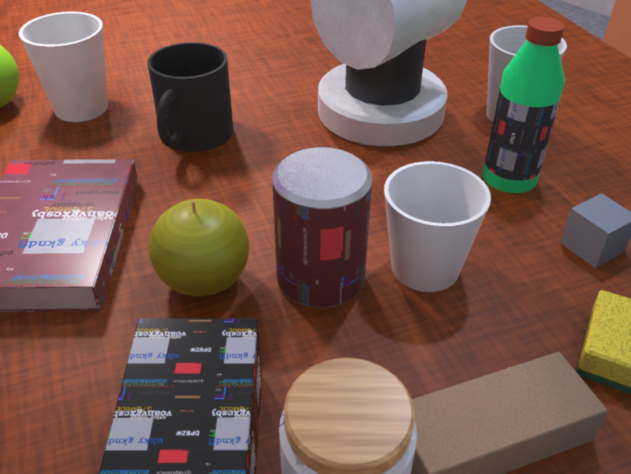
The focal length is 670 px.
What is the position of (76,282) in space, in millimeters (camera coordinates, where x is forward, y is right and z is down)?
(525, -186, 35)

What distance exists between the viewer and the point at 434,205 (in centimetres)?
57.4

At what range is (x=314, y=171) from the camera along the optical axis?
0.50 m

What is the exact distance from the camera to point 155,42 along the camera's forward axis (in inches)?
35.66

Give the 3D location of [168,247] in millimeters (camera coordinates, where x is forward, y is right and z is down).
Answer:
(508, -111, 8)

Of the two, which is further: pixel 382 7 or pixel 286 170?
pixel 382 7

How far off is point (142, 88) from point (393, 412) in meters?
0.58

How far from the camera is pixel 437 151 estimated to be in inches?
28.09

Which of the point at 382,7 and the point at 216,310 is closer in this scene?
the point at 216,310

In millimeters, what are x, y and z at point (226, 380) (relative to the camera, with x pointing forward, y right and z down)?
(412, -54, 88)

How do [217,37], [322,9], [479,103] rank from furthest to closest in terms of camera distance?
[217,37] > [479,103] > [322,9]

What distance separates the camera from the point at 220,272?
515 millimetres

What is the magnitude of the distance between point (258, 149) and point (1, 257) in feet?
0.92

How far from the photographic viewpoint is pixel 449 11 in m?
0.68

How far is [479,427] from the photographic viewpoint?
42.1cm

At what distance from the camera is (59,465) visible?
1.437 ft

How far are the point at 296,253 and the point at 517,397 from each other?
0.610 feet

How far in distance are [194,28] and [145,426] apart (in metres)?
0.69

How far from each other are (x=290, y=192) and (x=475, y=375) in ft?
0.62

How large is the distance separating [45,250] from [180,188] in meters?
0.15

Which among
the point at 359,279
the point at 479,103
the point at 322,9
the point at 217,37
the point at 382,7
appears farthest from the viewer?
the point at 217,37

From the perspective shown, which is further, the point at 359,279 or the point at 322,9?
the point at 322,9

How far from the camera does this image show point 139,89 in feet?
2.65
